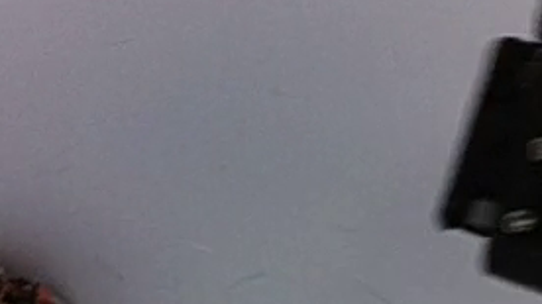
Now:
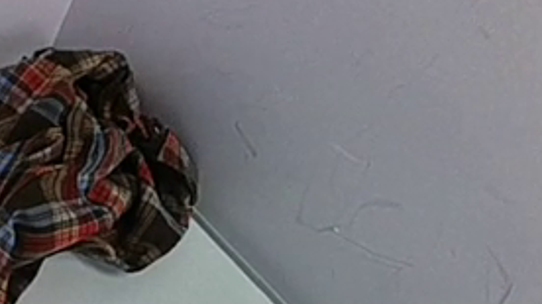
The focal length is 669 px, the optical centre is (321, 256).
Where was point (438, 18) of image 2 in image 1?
[234, 94]
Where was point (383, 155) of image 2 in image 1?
[232, 234]
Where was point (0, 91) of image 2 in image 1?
out of view
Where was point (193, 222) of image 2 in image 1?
out of view
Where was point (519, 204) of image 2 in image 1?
[366, 229]
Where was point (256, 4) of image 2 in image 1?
[75, 142]
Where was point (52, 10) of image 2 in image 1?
out of view
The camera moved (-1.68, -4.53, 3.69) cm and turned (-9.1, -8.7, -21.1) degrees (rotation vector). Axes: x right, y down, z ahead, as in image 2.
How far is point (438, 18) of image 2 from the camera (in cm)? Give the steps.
Match in image 1: (234, 94)
Lens distortion: too large to triangulate
Depth ≈ 58.6 cm
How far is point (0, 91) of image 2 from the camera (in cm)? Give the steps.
Match in image 1: out of view, so can't triangulate
Depth ≈ 60.3 cm
